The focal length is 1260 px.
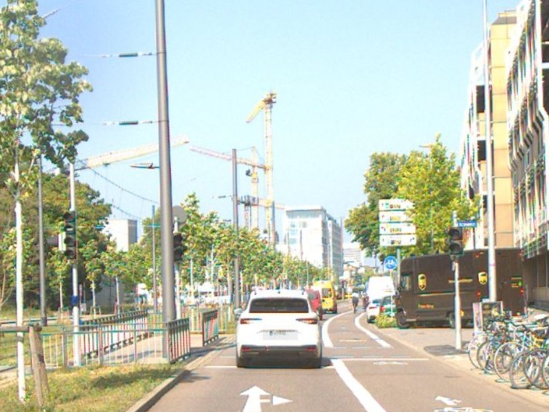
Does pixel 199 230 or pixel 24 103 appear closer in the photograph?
pixel 24 103

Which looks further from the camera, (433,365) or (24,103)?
(433,365)

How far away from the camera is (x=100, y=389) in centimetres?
1975

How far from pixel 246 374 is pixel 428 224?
120ft

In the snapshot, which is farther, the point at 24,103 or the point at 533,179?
the point at 533,179

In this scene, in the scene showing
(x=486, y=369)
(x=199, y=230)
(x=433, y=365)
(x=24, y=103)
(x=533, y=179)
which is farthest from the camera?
(x=533, y=179)

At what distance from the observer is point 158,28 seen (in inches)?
1234

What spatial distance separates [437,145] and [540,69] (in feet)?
33.0

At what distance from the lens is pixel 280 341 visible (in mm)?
25431

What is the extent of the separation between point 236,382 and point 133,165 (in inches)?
410

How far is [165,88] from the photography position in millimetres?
31279

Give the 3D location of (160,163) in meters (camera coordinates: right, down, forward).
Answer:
(-2.81, -0.99, 31.10)

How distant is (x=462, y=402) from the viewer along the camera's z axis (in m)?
17.8

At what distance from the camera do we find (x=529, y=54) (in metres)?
74.5

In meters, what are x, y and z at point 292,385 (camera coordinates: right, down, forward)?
(0.30, 2.90, 21.29)

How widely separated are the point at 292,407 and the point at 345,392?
2870 millimetres

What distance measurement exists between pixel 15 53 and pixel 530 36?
58.0 m

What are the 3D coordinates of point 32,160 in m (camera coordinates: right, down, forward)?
(-3.36, -0.59, 17.58)

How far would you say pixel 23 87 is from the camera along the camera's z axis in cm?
1700

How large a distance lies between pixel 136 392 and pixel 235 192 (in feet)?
191

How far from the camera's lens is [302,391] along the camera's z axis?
65.8 feet

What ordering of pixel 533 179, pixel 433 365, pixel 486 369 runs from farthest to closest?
pixel 533 179
pixel 433 365
pixel 486 369

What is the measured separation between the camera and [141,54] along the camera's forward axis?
3136 cm
